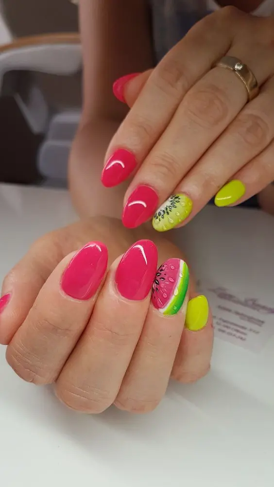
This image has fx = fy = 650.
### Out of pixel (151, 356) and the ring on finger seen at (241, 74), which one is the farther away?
The ring on finger seen at (241, 74)

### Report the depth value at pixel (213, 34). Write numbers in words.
Twenty-six centimetres

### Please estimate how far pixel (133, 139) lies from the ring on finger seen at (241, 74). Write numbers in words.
Five centimetres

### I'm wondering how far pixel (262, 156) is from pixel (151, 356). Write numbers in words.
Nine centimetres

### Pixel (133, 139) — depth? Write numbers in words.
Twenty-four centimetres

